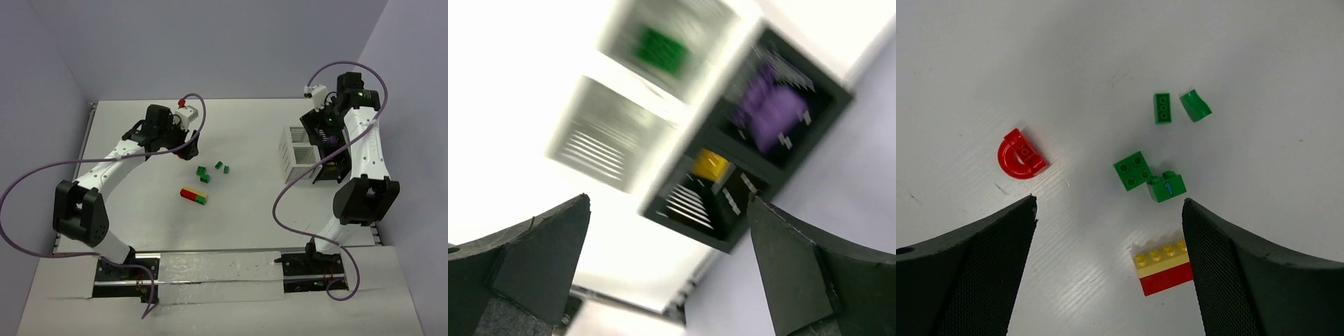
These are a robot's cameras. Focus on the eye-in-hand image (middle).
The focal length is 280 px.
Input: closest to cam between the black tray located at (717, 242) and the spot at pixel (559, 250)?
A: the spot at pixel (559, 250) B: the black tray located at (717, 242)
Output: A: the spot at pixel (559, 250)
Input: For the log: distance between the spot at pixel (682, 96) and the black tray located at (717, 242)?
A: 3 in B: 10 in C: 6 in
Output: C: 6 in
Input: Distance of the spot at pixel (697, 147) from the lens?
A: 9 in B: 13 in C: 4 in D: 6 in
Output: A: 9 in
